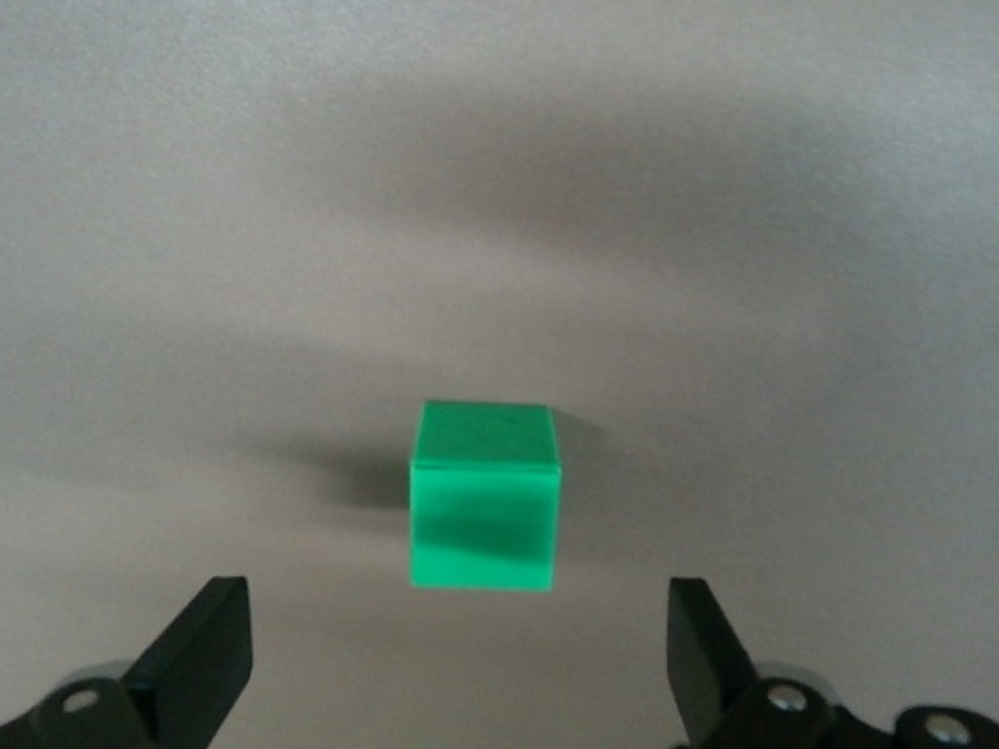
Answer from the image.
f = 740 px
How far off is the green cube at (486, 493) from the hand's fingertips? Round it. Approximately 3 centimeters.
